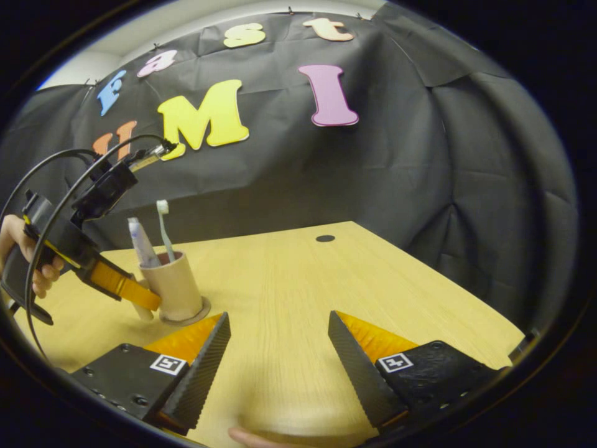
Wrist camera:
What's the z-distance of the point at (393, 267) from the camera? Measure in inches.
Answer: It's roughly 13.9 inches from the lens.
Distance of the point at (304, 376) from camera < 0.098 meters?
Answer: no
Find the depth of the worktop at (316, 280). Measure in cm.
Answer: 35.2 centimeters.
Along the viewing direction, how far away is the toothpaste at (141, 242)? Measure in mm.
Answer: 204 millimeters.
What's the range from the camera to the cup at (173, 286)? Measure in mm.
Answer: Looks like 221 millimeters.
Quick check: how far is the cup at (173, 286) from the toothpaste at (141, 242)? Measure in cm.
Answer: roughly 8.1 centimeters
